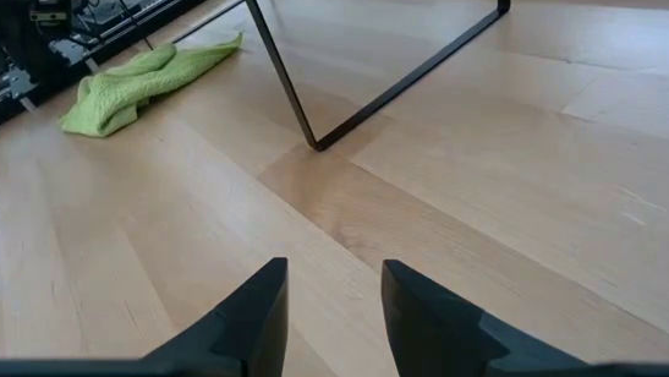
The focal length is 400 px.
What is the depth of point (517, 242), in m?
0.176
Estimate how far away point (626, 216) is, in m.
0.167
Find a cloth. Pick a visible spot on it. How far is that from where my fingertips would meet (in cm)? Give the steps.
Where the fingertips would meet: pixel (343, 274), depth ≈ 10.9 cm
Cloth: pixel (140, 85), depth ≈ 41.9 cm
Forward = object depth - fingertip depth = 41.9 - 10.9 = 31.0 cm
Right of the fingertips ≈ -18.5 cm
Down from the fingertips ≈ -14.8 cm
Distance = √(forward² + right² + down²) = √(31.0² + (-18.5)² + (-14.8)²) = 39.0 cm
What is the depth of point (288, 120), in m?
0.313
